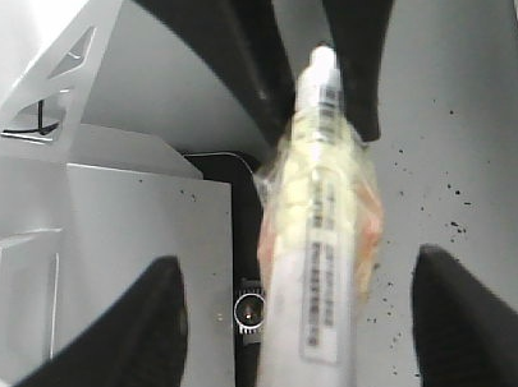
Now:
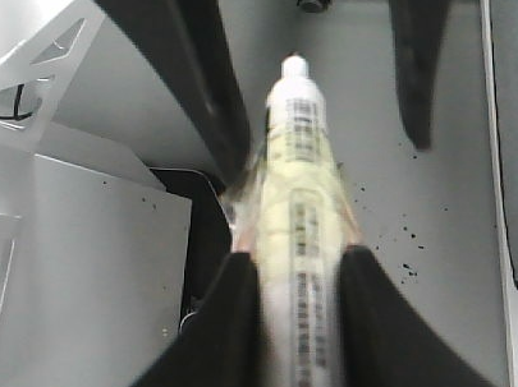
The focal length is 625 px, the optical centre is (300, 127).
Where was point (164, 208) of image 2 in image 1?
[203, 197]
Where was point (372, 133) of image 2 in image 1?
[405, 93]
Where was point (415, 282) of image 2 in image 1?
[464, 240]
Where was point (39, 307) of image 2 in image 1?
[92, 314]
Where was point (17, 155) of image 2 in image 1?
[49, 168]
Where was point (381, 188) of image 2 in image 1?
[420, 148]
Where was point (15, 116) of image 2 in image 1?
[41, 129]
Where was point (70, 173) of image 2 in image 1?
[105, 177]
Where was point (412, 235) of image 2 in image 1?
[457, 192]
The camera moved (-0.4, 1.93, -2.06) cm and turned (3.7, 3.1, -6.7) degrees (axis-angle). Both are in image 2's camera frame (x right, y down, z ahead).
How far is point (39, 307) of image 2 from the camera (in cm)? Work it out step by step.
In image 1: (92, 314)
Lens distortion: small
Corrected for the turn = (92, 314) rotated by (-3.7, -3.1, 6.7) degrees = (25, 334)
Parallax in y = 334 - 307 = 27 px
Pixels from centre = 334 - 127 = 207 px
Depth = (focal length · move down - pixels from centre · move ahead) / parallax = (625 · 1.93 - 207 · (-2.06)) / 27 = (1206.25 - (-426.42)) / 27 = 1632.67 / 27 = 60.5 cm
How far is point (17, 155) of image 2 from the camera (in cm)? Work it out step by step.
In image 1: (49, 168)
Lens distortion: small
Corrected for the turn = (49, 168) rotated by (-3.7, -3.1, 6.7) degrees = (2, 178)
Parallax in y = 178 - 155 = 23 px
Pixels from centre = 178 - 127 = 51 px
Depth = (focal length · move down - pixels from centre · move ahead) / parallax = (625 · 1.93 - 51 · (-2.06)) / 23 = (1206.25 - (-105.06)) / 23 = 1311.31 / 23 = 57.0 cm
